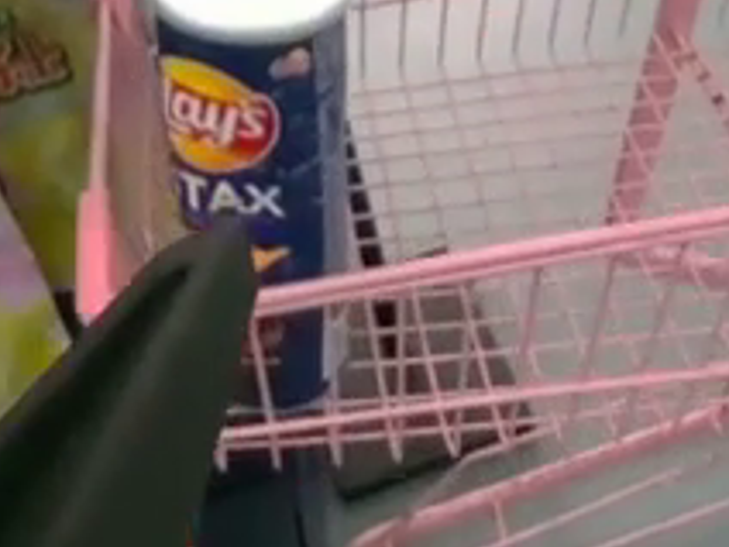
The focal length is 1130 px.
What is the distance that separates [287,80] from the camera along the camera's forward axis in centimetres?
41.7

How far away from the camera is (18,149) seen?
2.377 ft

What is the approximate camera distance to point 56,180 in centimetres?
73.3

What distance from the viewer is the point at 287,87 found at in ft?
1.375

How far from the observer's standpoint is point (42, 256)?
750 mm
